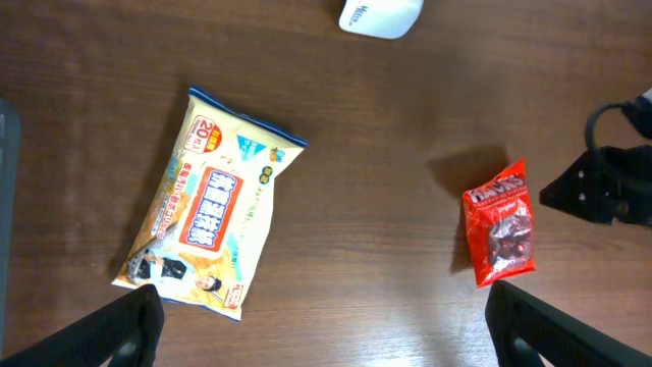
**how far do the fingers have to go forward to get to the red crinkly plastic snack packet at <496, 203>**
30.2 cm more.

**can u tell if the red crinkly plastic snack packet at <496, 203> is left or right of gripper**
right

